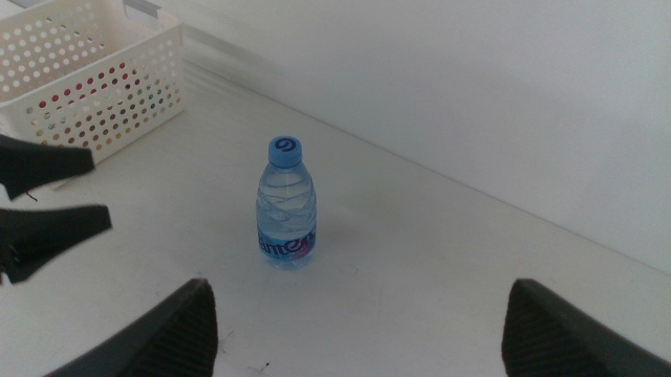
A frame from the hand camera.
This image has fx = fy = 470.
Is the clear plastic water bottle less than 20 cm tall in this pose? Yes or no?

yes

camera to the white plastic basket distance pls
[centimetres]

54.0 cm

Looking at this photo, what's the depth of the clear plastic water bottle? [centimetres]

46.8 cm

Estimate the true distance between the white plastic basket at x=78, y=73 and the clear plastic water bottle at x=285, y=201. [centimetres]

29.0 cm

